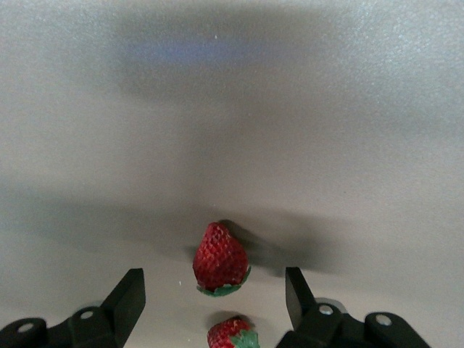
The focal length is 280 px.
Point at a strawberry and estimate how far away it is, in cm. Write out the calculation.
Location: (221, 272)
Edge pixels: (208, 294), (233, 238)
Apparent size = sqrt((233 - 208)^2 + (294 - 238)^2) = 61 px
Real size ≈ 3.2 cm
Depth = focal length * real size / apparent size = 280 * 3.2 / 61 = 14.7 cm
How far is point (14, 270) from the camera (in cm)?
21.3
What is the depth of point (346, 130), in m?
0.12
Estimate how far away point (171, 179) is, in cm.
15.2
